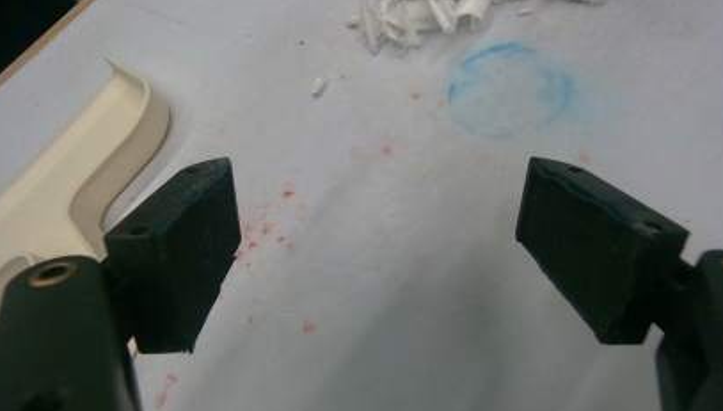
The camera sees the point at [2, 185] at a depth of 24 cm.
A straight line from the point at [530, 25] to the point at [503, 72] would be 3 cm long.
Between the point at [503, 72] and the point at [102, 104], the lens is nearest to the point at [503, 72].
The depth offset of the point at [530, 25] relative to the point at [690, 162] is 5 cm.
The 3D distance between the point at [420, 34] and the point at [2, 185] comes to 28 cm.
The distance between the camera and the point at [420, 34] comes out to 18 cm.
